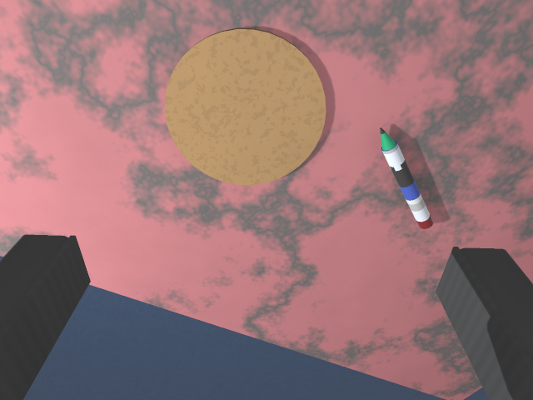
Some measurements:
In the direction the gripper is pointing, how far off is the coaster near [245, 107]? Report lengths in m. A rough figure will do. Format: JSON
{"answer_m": 0.16}
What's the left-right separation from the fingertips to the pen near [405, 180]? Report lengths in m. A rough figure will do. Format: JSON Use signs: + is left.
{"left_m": -0.09}
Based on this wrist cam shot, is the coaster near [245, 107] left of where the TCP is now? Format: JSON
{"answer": true}
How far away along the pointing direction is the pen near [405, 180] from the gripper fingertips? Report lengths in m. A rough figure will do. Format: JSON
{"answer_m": 0.15}
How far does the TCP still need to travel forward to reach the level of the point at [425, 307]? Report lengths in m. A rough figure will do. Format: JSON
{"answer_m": 0.17}
